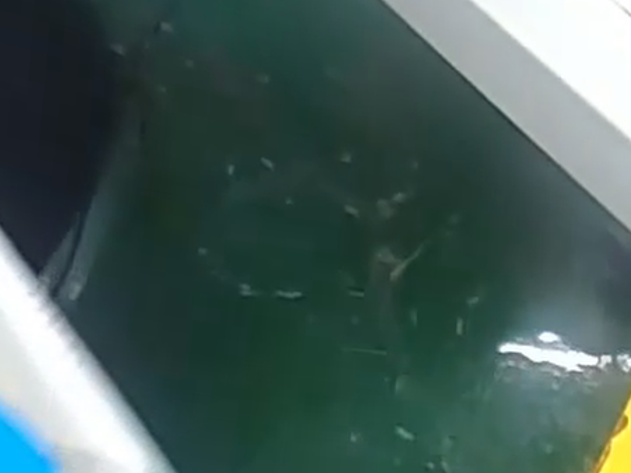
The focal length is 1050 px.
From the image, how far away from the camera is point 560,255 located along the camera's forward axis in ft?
5.29

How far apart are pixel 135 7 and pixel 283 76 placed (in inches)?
16.27

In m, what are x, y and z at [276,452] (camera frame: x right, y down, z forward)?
(-0.052, 0.307, 1.538)

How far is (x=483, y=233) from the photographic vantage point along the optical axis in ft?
5.51

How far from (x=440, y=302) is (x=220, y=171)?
48.3 centimetres

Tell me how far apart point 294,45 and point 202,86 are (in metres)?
0.18

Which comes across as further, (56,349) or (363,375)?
(363,375)

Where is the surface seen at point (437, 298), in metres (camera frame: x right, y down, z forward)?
(0.191, 0.098, 1.658)

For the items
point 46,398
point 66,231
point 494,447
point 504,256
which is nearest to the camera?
point 46,398

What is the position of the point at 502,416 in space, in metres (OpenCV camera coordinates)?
(0.270, 0.262, 1.511)

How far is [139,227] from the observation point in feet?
6.03

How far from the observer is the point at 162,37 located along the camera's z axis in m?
2.15

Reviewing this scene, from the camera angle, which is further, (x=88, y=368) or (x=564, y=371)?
(x=564, y=371)

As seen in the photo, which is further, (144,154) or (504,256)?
(144,154)

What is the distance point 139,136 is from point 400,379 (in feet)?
2.26

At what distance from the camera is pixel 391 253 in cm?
171.4

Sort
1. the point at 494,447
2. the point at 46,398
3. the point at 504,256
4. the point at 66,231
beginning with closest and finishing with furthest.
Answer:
the point at 46,398, the point at 494,447, the point at 504,256, the point at 66,231

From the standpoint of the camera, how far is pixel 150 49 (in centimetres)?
211.8

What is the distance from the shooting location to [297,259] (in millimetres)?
1752

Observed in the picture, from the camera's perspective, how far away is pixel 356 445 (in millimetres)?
1530

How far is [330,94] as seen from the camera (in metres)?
1.93

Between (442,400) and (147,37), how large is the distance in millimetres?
1001

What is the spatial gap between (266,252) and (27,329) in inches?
45.54
